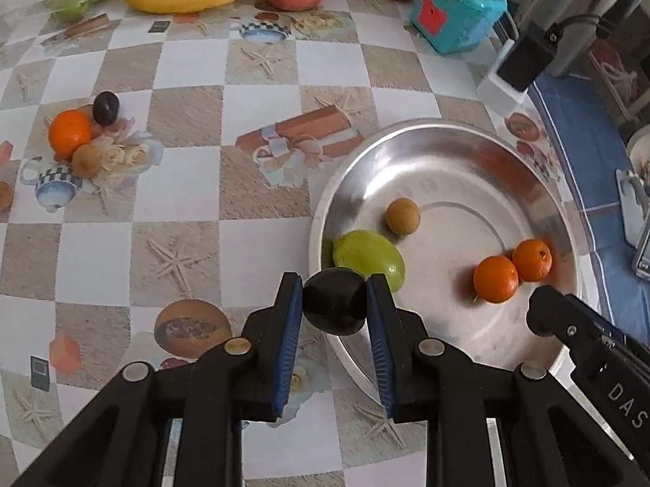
Prompt: In actual dimensions, is the teal box located at (x=457, y=5) or the small round brown fruit located at (x=401, y=214) shorter in length?
Response: The small round brown fruit

Prompt: Which way must the teal box located at (x=457, y=5) move to be centred horizontally in the photo, right or left?
Response: Left

Prompt: In which direction, left or right, would the tangerine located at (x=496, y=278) need to slide to be horizontally centred in this wrist-camera image?
Response: Left

